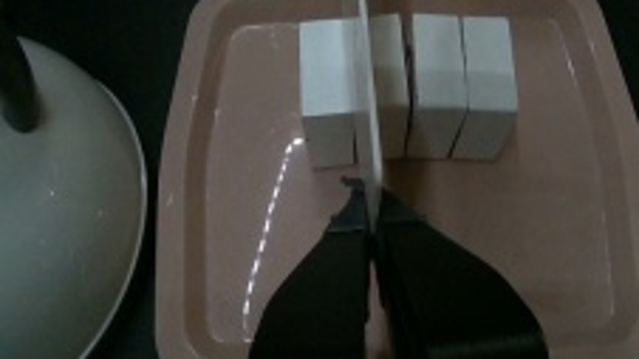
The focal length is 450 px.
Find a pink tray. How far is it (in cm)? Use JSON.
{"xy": [566, 224], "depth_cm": 20.0}
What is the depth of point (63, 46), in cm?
22.6
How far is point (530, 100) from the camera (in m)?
0.22
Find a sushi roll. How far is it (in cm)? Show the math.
Pixel: (453, 77)
Edges: (413, 85), (464, 87)
Size in the image = sqrt((464 - 413)^2 + (87 - 85)^2) = 51 px
Real size: about 2.0 cm
Depth = focal length * real size / size in the image = 450 * 2.0 / 51 = 17.6 cm
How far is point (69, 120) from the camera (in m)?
0.17
